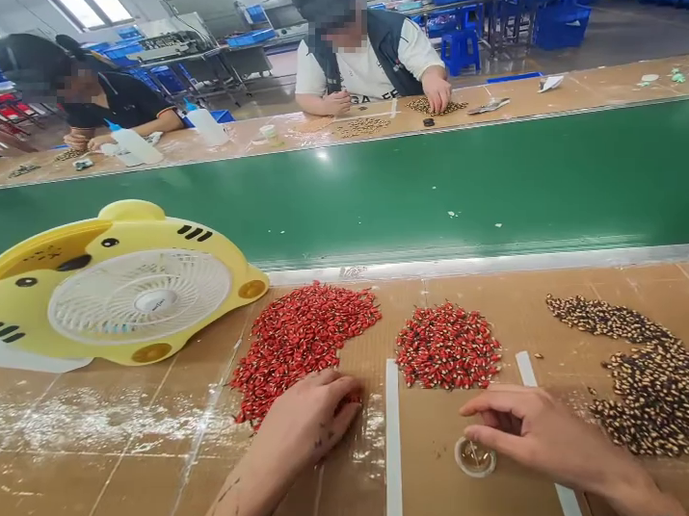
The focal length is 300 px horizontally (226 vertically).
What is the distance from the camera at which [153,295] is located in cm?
45.0

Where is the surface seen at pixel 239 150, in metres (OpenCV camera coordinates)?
(-0.373, -0.514, 1.091)

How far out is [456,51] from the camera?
2.429m

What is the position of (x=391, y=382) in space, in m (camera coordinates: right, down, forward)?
(0.065, 0.210, 0.421)

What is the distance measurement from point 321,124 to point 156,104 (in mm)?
986

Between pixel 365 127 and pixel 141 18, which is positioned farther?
pixel 141 18

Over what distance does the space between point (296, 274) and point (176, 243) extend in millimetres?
223

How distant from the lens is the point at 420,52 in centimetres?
91.0

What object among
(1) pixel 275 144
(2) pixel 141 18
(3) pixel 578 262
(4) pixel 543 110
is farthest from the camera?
(2) pixel 141 18

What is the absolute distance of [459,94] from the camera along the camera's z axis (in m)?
0.947

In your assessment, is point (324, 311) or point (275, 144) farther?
point (275, 144)

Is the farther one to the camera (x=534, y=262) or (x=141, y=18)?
(x=141, y=18)

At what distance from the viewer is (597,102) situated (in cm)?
68.9

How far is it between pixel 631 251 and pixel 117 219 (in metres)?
0.713

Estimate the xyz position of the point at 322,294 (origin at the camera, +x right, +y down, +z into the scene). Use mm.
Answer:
(-31, 76, 527)

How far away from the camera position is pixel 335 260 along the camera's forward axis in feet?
2.142

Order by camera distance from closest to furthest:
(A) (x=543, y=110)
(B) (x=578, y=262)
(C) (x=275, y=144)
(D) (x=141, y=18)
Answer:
1. (B) (x=578, y=262)
2. (A) (x=543, y=110)
3. (C) (x=275, y=144)
4. (D) (x=141, y=18)

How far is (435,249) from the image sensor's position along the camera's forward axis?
569 mm

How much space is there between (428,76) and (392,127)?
0.264 meters

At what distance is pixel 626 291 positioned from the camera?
38.6 centimetres

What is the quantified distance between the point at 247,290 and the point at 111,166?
1227 millimetres

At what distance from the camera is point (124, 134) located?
3.472 ft

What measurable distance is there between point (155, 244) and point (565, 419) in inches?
19.47
